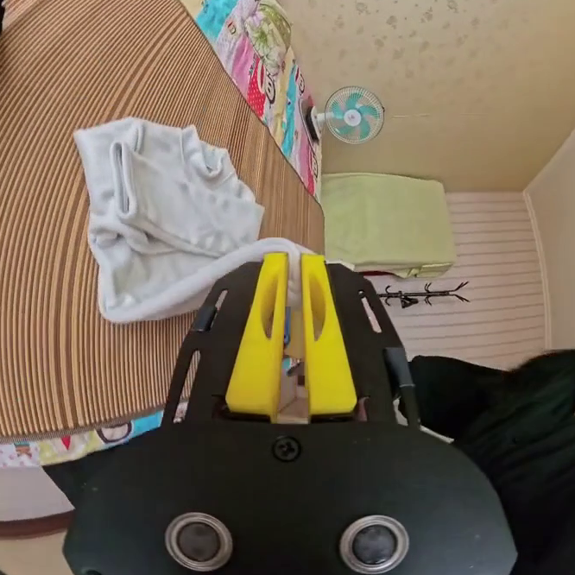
Prompt: Checking: how far is the point at [376, 278] from my camera right now? No need to be exact.
Response: about 246 centimeters

Prompt: Let me check the distance from the point at [320, 42] to the wall fan at [350, 114]. No need to be exact. If it isn't there, say "absent".
Response: about 48 centimeters

